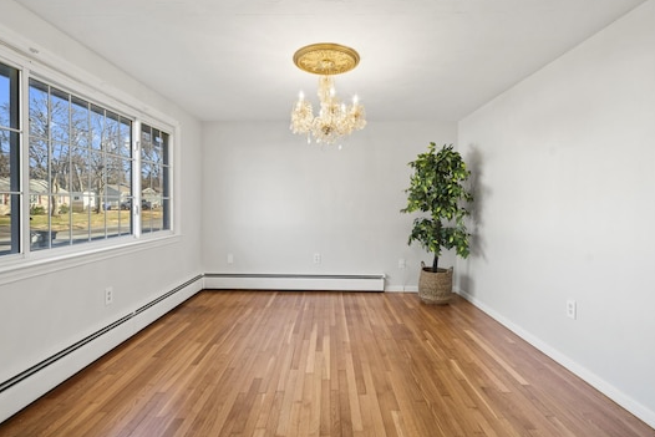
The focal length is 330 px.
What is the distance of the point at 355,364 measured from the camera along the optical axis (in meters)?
2.51

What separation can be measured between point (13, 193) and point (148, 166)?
157 cm

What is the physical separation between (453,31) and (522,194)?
1.71 metres

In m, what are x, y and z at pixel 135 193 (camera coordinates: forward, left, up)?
(3.24, 1.92, 0.25)

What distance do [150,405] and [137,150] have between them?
2.34 m

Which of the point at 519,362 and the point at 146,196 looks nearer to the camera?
the point at 519,362

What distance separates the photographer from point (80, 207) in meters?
2.56

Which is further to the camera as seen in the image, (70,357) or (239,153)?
(239,153)

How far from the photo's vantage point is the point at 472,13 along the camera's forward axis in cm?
193

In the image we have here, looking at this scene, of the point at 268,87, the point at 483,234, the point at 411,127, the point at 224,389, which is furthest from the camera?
the point at 411,127

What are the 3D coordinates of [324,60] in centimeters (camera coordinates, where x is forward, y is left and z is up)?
(241, 2, 119)

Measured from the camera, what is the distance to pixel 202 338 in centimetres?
299

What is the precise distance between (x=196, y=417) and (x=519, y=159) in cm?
332

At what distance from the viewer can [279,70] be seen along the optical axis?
2.77m

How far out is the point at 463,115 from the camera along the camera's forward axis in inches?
166

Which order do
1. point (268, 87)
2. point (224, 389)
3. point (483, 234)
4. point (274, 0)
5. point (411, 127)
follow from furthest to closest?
point (411, 127)
point (483, 234)
point (268, 87)
point (224, 389)
point (274, 0)

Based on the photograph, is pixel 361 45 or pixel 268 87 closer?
pixel 361 45

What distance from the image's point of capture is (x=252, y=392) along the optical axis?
2.13 meters

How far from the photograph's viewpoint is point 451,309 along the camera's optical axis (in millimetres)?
3882

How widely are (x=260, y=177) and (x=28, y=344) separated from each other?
312 cm

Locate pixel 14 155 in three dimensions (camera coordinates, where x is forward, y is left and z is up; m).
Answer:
(1.97, 1.90, 0.39)

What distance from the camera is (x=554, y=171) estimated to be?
2.64 meters

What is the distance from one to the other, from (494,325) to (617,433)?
1570 mm
